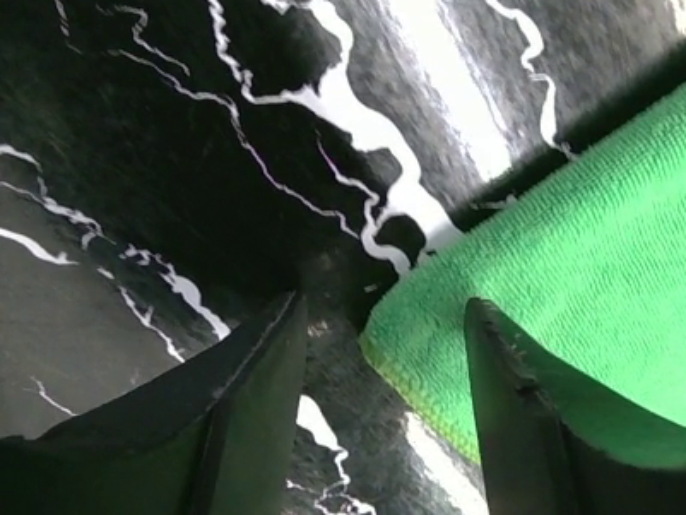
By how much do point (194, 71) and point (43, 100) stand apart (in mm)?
27

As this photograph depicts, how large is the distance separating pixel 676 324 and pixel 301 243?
9.9 cm

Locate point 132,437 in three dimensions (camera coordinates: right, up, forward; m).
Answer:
(-0.022, -0.019, 0.072)

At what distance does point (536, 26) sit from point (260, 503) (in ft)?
0.339

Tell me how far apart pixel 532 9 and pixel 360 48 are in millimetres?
36

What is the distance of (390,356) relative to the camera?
0.505ft

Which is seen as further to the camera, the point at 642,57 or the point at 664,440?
the point at 642,57

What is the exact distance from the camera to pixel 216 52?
4.85 inches

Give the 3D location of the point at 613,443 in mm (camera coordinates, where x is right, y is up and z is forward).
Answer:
(28, -20, 69)

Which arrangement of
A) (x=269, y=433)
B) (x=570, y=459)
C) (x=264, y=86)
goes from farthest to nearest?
(x=264, y=86) > (x=269, y=433) > (x=570, y=459)

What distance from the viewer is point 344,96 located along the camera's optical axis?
5.20 inches

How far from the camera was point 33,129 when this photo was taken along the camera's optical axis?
4.88 inches

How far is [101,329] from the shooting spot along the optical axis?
0.147 meters

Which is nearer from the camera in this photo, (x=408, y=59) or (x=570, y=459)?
(x=570, y=459)

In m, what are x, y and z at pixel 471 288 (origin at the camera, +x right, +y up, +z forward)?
(0.029, -0.007, 0.148)

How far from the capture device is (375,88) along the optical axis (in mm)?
132

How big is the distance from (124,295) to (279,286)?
3.3cm

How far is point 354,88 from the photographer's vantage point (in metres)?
0.132

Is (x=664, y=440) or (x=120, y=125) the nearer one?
(x=664, y=440)

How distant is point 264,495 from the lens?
0.348 ft

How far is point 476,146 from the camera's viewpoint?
14.3 cm

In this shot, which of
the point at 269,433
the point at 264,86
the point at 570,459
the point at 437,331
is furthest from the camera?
the point at 437,331

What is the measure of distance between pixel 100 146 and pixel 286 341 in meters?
0.051
